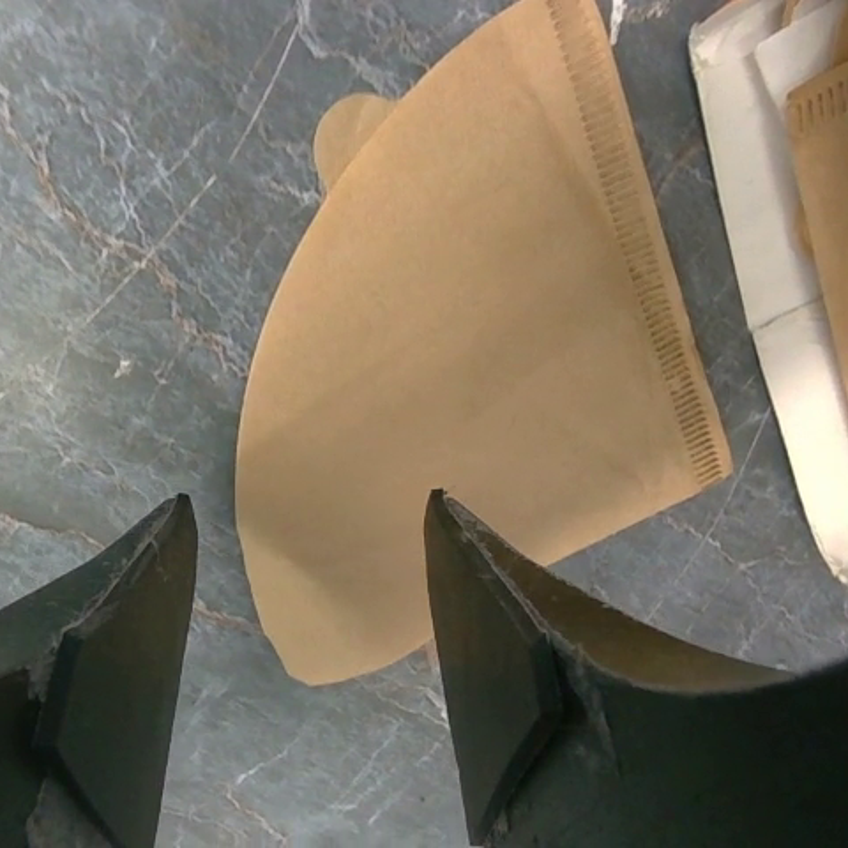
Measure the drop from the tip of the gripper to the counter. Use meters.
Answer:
About 0.015 meters.
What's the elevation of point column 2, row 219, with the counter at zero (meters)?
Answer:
About 0.000 meters.
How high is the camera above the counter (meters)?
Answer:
About 0.147 meters.
